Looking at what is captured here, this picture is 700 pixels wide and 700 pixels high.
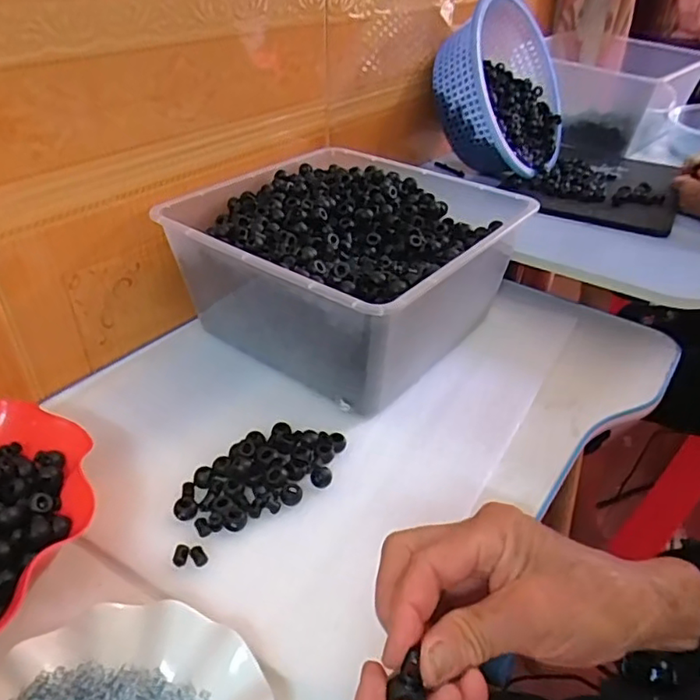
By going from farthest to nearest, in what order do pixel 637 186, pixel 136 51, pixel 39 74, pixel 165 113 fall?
1. pixel 637 186
2. pixel 165 113
3. pixel 136 51
4. pixel 39 74

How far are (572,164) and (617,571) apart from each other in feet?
2.75

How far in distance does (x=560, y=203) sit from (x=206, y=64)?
525mm

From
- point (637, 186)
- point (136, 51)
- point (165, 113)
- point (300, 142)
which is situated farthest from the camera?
point (637, 186)

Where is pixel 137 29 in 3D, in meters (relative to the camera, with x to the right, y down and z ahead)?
(-0.191, -0.288, 0.513)

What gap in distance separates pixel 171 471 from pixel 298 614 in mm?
167

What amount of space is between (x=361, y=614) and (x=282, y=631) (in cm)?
5.3

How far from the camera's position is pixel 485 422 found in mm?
547

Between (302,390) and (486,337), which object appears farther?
(486,337)

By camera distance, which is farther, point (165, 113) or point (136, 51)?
point (165, 113)

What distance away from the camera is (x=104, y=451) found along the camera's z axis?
49.2cm

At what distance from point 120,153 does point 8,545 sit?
0.36 metres

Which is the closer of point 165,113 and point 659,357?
point 165,113

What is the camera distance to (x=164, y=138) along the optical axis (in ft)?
1.90

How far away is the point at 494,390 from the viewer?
585 millimetres

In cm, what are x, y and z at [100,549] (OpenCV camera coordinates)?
(-18.6, 14.8, 42.5)

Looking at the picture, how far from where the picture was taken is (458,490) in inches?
18.77

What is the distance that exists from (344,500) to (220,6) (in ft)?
1.62

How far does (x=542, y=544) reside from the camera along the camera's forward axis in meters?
0.27

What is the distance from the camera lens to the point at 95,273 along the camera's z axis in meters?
0.56

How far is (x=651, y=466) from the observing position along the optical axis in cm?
111.6

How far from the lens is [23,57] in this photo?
446 mm

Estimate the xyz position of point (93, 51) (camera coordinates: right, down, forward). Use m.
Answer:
(-0.220, -0.256, 0.489)
